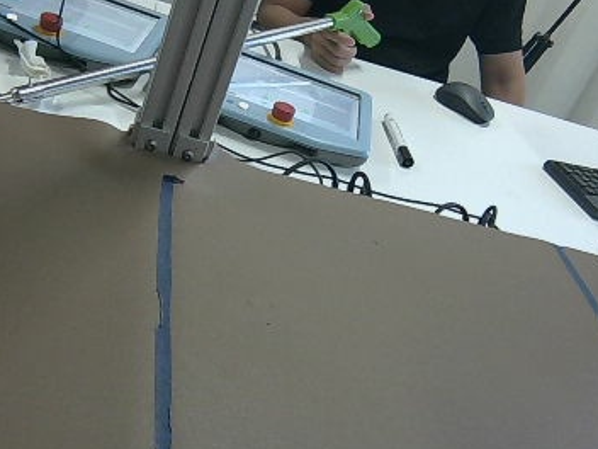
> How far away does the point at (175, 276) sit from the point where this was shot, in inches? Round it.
~21 in
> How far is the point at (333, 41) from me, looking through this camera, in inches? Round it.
~50 in
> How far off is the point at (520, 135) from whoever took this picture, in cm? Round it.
~138 cm
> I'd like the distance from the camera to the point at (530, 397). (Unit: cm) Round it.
~58 cm
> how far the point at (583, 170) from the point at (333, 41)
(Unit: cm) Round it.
~44 cm
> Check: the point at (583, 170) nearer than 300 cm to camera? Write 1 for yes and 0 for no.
1
